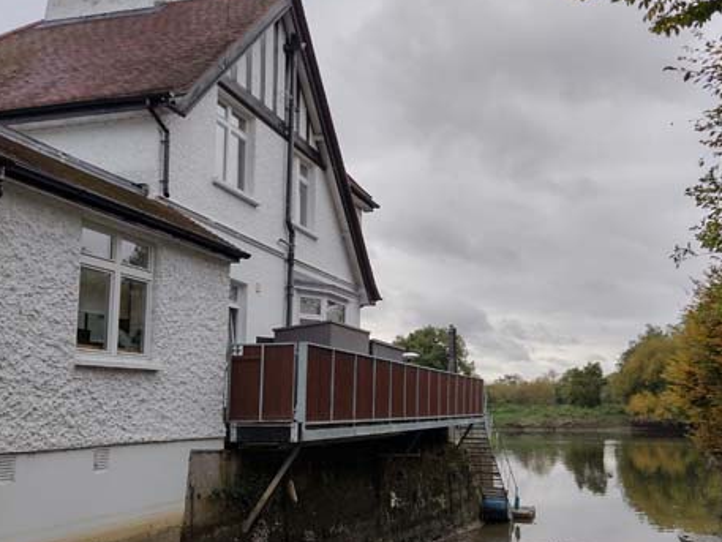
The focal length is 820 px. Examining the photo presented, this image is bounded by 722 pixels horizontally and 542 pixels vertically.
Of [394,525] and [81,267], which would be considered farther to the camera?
[394,525]

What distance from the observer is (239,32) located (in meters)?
14.3

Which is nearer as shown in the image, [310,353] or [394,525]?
[310,353]

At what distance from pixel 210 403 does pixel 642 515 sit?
74.2 feet

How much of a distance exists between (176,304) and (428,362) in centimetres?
6325

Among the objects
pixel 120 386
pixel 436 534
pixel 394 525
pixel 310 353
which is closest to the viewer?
pixel 120 386

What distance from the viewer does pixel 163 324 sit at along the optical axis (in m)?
9.91

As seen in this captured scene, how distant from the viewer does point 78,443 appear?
27.2 feet

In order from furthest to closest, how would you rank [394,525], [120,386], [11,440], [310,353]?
[394,525], [310,353], [120,386], [11,440]

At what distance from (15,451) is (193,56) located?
7.81m

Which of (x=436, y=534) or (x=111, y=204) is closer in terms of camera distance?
(x=111, y=204)

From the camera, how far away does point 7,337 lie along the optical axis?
7543 millimetres

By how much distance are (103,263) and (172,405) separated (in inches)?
78.1

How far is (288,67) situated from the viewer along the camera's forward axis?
16.3 meters

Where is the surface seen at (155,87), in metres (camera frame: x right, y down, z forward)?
(-2.97, -2.66, 12.24)

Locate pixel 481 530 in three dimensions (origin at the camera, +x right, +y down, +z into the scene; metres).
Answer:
(3.69, 7.96, 24.85)

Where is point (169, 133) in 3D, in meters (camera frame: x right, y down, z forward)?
(-2.78, -2.00, 12.27)

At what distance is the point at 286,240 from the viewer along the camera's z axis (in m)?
15.7

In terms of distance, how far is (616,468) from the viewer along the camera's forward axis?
46.7m

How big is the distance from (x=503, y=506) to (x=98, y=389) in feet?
63.9

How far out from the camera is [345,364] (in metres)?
12.2

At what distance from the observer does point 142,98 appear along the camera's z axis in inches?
474

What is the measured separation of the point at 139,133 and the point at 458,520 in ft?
51.2
